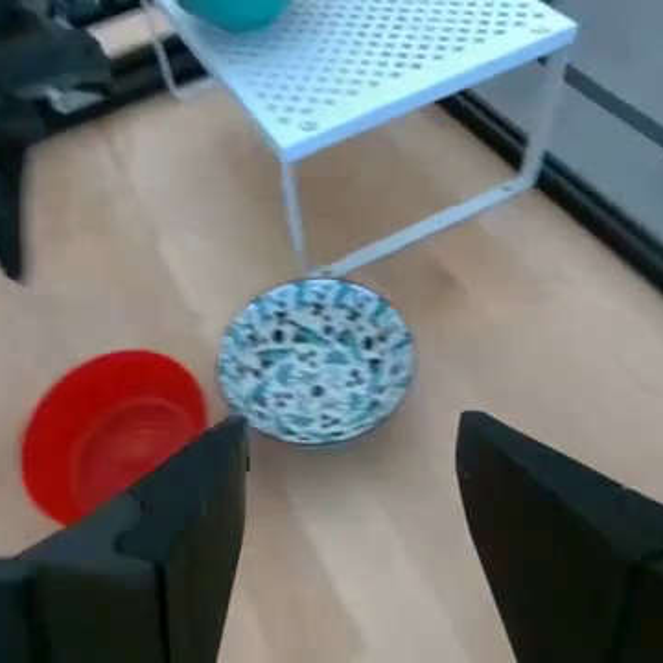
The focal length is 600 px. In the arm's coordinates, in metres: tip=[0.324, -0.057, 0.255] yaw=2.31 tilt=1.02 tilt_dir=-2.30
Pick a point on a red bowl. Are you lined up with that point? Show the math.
Red bowl: pixel (116, 420)
Going straight down, the gripper lands at: (393, 661)
Error right in the picture: about -0.172 m
Error up in the picture: about 0.150 m
Picture right, in the arm's axes = (cos(yaw), sin(yaw)) = (cos(2.31), sin(2.31)) = (-0.674, 0.739)
Picture up, in the arm's axes = (-sin(yaw), cos(yaw)) = (-0.739, -0.674)
Move = error right * picture right + error up * picture up = -0.172 * (-0.674, 0.739) + 0.150 * (-0.739, -0.674) = (0.005, -0.228) m
New position = tip + move = (0.324, -0.057) + (0.005, -0.228) = (0.329, -0.285) m
Length of the move = sqrt(0.005^2 + (-0.228)^2) = 0.228 m
Lined up (within 0.02 m)? 0.228 >= 0.02, so no
